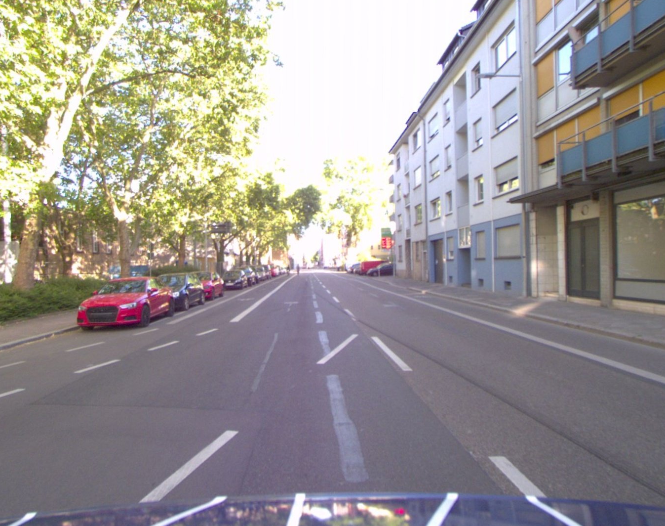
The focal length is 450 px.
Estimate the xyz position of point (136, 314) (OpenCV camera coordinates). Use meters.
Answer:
(-5.32, 1.40, 11.74)

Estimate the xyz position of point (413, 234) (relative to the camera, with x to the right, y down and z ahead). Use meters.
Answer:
(6.47, -2.32, 37.68)

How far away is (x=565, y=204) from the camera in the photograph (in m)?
15.7

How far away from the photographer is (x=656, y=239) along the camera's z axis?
44.3ft

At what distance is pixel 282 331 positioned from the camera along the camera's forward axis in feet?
37.4

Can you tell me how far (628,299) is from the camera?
1290 cm

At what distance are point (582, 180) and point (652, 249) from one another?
10.8 feet

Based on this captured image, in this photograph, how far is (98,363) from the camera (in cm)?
816

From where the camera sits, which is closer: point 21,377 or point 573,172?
point 21,377

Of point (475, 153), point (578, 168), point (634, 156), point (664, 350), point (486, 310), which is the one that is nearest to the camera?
point (664, 350)

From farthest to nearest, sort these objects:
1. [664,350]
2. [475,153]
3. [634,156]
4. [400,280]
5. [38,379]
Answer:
[400,280]
[475,153]
[634,156]
[664,350]
[38,379]

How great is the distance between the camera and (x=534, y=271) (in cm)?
1773

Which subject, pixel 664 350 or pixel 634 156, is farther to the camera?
pixel 634 156

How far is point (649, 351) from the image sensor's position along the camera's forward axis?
8803mm

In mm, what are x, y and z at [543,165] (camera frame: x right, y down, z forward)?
(7702, -3589, 17286)

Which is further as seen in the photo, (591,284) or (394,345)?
(591,284)

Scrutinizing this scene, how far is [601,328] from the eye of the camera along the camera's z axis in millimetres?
10959

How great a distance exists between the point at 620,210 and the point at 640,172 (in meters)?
2.54

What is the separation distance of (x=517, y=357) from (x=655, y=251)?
8.13 m

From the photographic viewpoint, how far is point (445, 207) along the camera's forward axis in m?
28.8

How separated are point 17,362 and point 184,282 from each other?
32.3 ft

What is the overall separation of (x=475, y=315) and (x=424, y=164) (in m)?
21.0

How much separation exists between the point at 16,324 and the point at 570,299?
1755 cm
